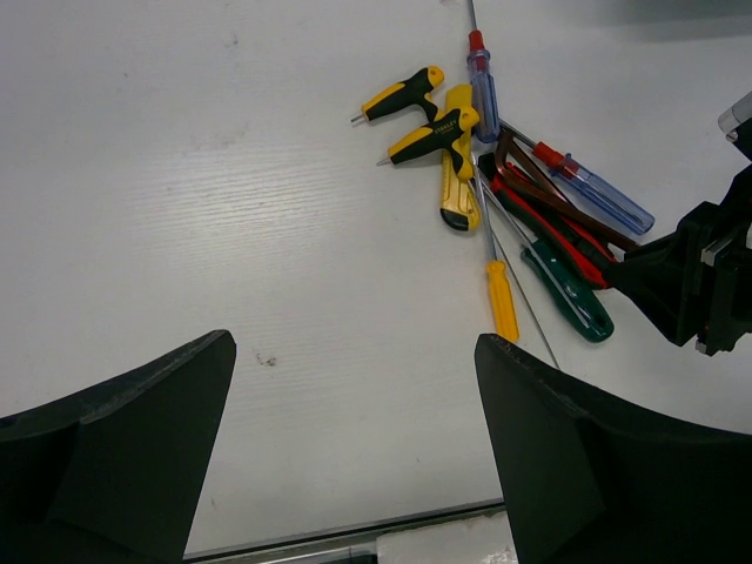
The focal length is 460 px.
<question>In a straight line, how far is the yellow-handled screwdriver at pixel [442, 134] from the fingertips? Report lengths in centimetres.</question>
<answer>26.7</answer>
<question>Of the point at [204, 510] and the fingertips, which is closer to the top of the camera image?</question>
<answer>the fingertips</answer>
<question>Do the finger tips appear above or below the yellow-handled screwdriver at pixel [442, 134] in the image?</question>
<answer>below</answer>
